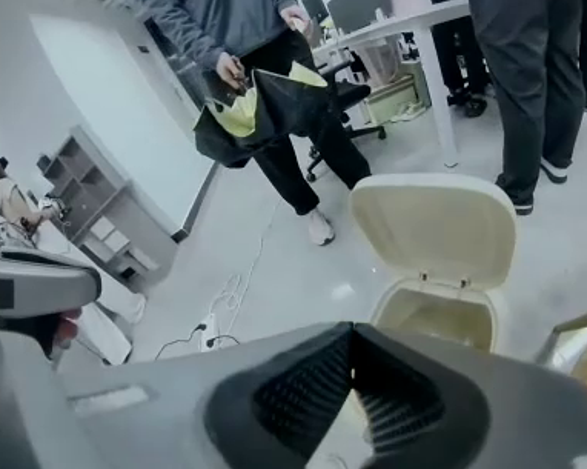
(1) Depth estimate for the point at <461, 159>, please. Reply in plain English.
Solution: Around 96.6cm.
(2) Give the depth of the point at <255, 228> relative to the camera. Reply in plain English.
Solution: Its depth is about 158.5cm.
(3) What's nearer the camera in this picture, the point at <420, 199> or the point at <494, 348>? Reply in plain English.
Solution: Pretty sure it's the point at <420, 199>.
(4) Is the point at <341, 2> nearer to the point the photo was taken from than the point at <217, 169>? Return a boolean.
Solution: True
